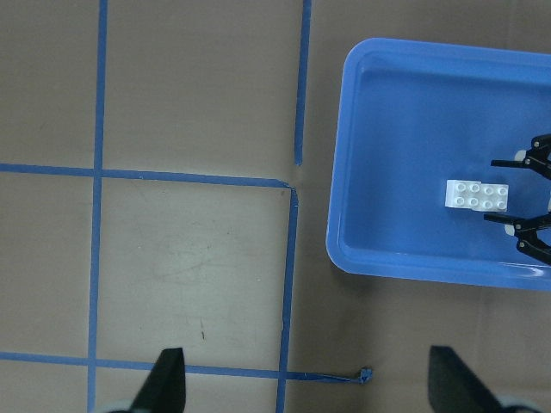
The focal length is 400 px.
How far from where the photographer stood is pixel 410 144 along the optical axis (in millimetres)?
477

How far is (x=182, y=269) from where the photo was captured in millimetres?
492

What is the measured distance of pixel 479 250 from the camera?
485 mm

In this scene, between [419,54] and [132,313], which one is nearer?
[419,54]

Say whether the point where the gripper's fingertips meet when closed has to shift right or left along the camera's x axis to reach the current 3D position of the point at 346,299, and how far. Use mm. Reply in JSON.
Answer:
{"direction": "right", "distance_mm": 71}

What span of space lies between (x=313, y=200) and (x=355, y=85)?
0.140 m

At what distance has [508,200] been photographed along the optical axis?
0.480 metres

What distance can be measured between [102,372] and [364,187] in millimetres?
404

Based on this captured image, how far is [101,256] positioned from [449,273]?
41.9cm

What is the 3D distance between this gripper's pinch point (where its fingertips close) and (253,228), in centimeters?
33.1

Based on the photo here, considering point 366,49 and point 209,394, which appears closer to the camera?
point 366,49

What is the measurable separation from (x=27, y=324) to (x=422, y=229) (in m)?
0.506

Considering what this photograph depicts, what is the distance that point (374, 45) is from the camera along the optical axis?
439 millimetres

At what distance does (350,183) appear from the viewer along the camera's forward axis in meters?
0.481

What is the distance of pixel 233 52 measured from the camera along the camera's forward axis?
47.2 centimetres

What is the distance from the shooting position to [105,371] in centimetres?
50.3

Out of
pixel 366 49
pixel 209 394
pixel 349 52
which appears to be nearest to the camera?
pixel 366 49

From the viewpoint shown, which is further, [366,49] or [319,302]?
[319,302]

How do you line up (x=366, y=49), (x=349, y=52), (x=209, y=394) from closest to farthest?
(x=366, y=49), (x=349, y=52), (x=209, y=394)

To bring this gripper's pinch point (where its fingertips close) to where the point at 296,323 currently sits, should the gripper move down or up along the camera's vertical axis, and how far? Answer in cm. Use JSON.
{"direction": "down", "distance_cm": 8.7}

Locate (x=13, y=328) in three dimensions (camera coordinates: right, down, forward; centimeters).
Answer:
(-33.6, 15.5, 50.0)

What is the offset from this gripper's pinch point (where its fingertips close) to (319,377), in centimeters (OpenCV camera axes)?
(3.9, 15.7, 33.9)

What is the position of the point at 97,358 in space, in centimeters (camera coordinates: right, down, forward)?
(-22.9, 19.3, 50.2)

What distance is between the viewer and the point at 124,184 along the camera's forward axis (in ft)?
1.593

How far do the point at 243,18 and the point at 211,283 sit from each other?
32.1 cm

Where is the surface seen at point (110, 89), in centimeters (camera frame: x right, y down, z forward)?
(-20.2, -14.0, 47.7)

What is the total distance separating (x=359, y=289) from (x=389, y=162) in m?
0.160
